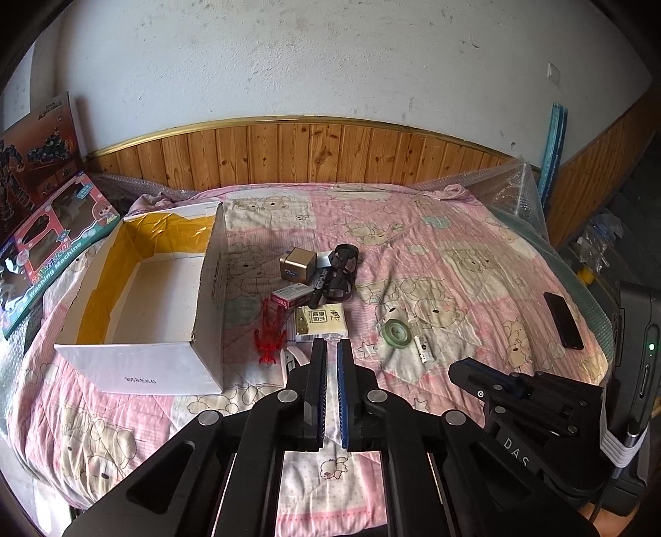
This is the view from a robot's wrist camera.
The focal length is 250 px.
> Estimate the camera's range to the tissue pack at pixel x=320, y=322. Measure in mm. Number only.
366
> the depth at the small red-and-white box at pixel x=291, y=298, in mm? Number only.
382
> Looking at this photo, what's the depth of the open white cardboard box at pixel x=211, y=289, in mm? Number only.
312
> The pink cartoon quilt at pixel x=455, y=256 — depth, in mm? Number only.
563
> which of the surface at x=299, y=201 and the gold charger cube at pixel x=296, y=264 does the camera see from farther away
surface at x=299, y=201
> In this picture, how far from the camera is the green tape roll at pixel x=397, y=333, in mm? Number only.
388
